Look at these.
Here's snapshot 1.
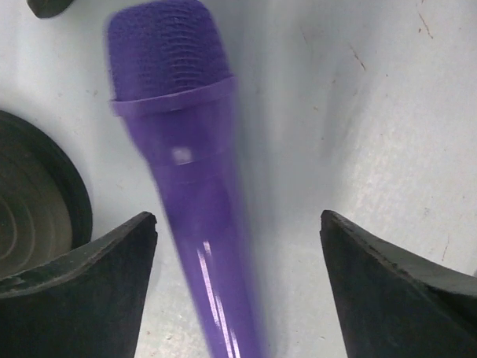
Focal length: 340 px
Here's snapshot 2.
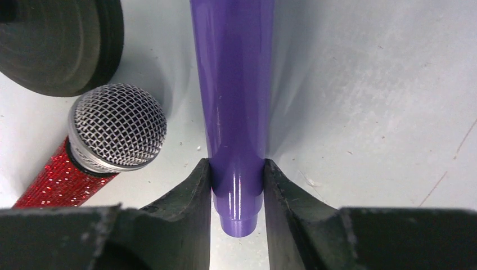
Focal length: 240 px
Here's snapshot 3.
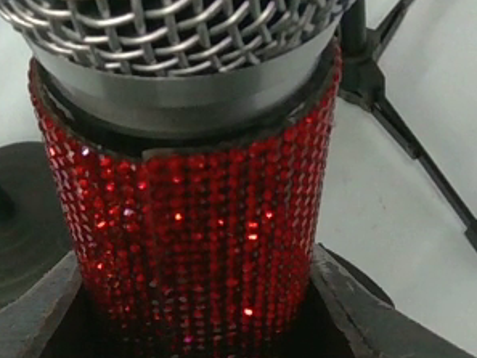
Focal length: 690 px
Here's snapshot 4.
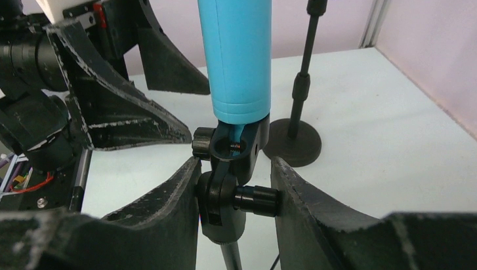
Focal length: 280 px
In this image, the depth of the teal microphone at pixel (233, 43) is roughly 4.7 in.
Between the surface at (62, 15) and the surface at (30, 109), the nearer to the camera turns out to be the surface at (62, 15).
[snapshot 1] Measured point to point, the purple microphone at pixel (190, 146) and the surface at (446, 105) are 4.5 in apart.
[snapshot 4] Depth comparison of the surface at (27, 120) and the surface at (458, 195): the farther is the surface at (458, 195).
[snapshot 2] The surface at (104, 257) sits 1.3 in from the camera.
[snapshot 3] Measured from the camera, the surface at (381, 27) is 15.7 in away.
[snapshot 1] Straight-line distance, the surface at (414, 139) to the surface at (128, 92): 5.0 in.
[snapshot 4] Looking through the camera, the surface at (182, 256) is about 3.3 in away.
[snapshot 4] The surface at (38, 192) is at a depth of 17.3 in.
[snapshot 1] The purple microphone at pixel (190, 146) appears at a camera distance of 4.9 in.
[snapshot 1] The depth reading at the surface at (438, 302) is 2.5 in.
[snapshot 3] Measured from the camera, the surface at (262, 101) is 3.1 in away.
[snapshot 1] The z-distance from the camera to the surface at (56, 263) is 3.5 in.
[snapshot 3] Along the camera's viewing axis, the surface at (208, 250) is 3.6 in out.
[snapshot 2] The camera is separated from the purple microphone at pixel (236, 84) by 3.8 in.
